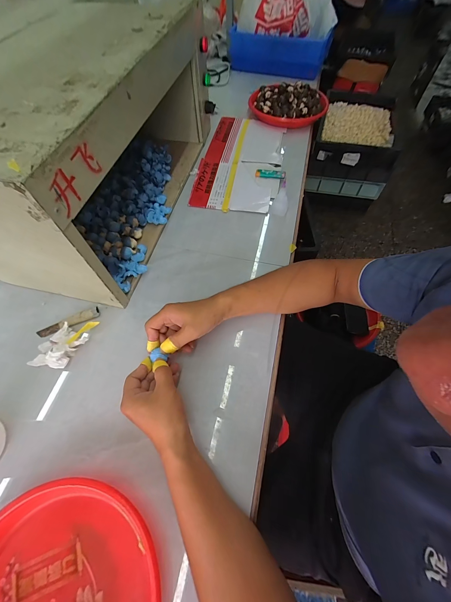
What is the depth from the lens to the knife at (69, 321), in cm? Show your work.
Edge pixels: (36, 334), (99, 311)
True size parallel to the image plane ≈ 13.2 cm
Size in pixels = √((99 − 36)² + (334 − 311)²) = 67 px
Focal length ≈ 250 px
Distance = focal length × true size / size in pixels = 250 × 13.2 / 67 = 49.3 cm
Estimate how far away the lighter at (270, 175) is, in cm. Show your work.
Edge pixels: (255, 173), (285, 175)
True size parallel to the image plane ≈ 8.2 cm
Size in pixels = √((285 − 255)² + (175 − 173)²) = 30 px
Distance = focal length × true size / size in pixels = 250 × 8.2 / 30 = 68.3 cm
